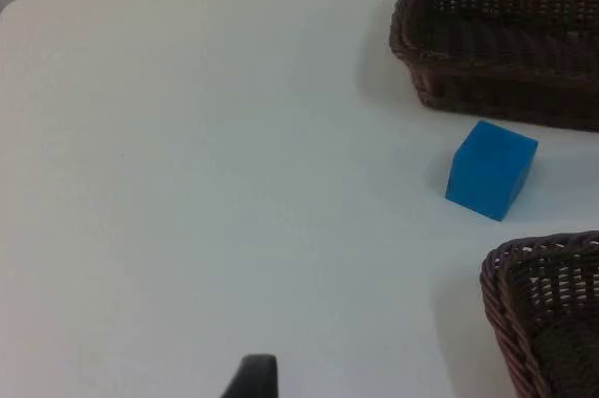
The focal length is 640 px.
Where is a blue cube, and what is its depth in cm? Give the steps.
Location: (493, 159)
Endpoints: (472, 208), (506, 129)
Apparent size = √((506 − 472)² + (208 − 129)²) = 86 px
True size ≈ 6.7 cm
Distance from the camera = focal length × true size ÷ apparent size = 640 × 6.7 ÷ 86 = 49.9 cm
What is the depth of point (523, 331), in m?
0.378
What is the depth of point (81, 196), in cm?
53.8
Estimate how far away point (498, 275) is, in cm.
40.4
